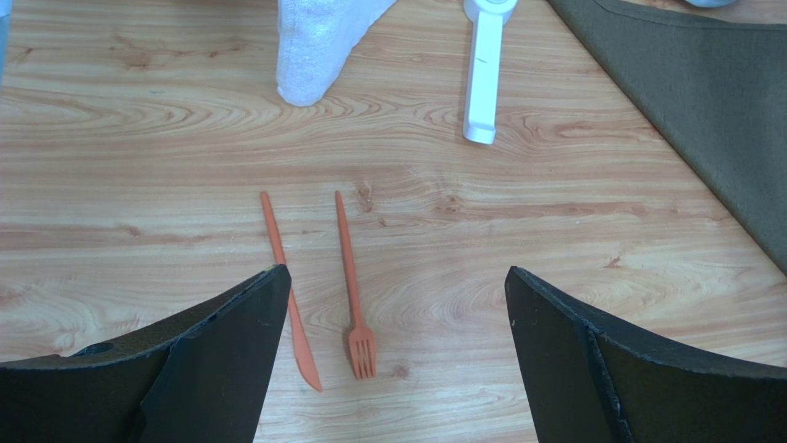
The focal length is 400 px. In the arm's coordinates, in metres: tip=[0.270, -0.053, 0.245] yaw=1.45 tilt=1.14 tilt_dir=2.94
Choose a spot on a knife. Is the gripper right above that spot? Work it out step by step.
Knife: pixel (300, 342)
Where the gripper would land: (353, 307)
Gap right in the image ~ -0.046 m
Gap up in the image ~ -0.032 m
Image right, in the arm's axes = (cos(yaw), sin(yaw)) = (cos(1.45), sin(1.45)) = (0.121, 0.993)
Image up, in the arm's axes = (-sin(yaw), cos(yaw)) = (-0.993, 0.121)
Move = gap right * image right + gap up * image up = -0.046 * (0.121, 0.993) + (-0.032) * (-0.993, 0.121) = (0.026, -0.050) m
New position = tip + move = (0.270, -0.053) + (0.026, -0.050) = (0.296, -0.103) m
Length of the move = sqrt(0.026**2 + (-0.050)**2) = 0.056 m
Lined up (within 0.02 m)? 0.056 >= 0.02, so no
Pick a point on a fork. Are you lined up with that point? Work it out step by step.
Fork: pixel (349, 277)
Where the gripper would land: (353, 307)
Gap right in the image ~ -0.005 m
Gap up in the image ~ 0.028 m
Image right, in the arm's axes = (cos(yaw), sin(yaw)) = (cos(1.45), sin(1.45)) = (0.121, 0.993)
Image up, in the arm's axes = (-sin(yaw), cos(yaw)) = (-0.993, 0.121)
Move = gap right * image right + gap up * image up = -0.005 * (0.121, 0.993) + 0.028 * (-0.993, 0.121) = (-0.028, -0.002) m
New position = tip + move = (0.270, -0.053) + (-0.028, -0.002) = (0.242, -0.055) m
Length of the move = sqrt((-0.028)**2 + (-0.002)**2) = 0.028 m
Lined up (within 0.02 m)? 0.028 >= 0.02, so no
